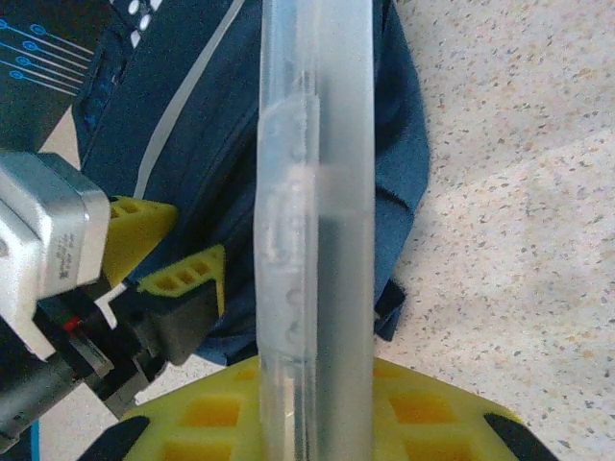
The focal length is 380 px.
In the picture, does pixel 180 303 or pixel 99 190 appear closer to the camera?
pixel 99 190

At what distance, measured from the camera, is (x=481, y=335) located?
0.204 metres

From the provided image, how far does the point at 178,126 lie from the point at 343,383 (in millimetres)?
226

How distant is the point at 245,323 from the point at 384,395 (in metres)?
0.178

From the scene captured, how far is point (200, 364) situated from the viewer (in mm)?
366

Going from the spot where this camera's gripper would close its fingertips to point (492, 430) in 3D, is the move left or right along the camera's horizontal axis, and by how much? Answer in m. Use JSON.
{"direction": "right", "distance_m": 0.027}

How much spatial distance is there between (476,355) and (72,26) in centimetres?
64.5

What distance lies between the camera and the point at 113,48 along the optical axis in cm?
38.4

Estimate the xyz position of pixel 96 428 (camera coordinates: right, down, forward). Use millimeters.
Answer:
(-291, 267, 510)

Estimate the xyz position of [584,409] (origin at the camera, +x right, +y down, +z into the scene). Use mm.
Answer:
(128, 81, 173)

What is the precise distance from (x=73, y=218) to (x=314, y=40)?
11.1cm

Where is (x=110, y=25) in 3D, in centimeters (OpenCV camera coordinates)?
(-21.0, -22.2, 39.5)

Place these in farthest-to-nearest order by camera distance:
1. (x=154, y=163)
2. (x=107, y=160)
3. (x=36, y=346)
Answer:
(x=107, y=160), (x=154, y=163), (x=36, y=346)

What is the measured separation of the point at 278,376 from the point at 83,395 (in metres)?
0.622

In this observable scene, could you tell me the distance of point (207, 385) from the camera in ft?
0.240

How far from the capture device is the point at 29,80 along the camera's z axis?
601 mm

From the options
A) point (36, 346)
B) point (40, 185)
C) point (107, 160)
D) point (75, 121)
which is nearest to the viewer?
point (40, 185)

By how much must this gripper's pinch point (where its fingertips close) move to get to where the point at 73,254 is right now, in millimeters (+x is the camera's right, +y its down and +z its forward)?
(-91, -27, 49)

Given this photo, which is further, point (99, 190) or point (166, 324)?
point (166, 324)

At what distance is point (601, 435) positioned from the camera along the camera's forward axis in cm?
16.8

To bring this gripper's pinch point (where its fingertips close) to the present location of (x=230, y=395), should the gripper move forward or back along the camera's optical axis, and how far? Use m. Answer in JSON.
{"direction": "back", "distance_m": 0.022}

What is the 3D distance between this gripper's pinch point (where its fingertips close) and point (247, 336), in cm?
15.4

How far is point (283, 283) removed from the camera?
0.064 m

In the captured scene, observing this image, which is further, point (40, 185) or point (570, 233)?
point (570, 233)

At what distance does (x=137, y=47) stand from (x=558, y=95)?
29.5cm

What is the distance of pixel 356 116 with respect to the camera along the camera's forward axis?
6.8cm

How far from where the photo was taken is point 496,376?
198mm
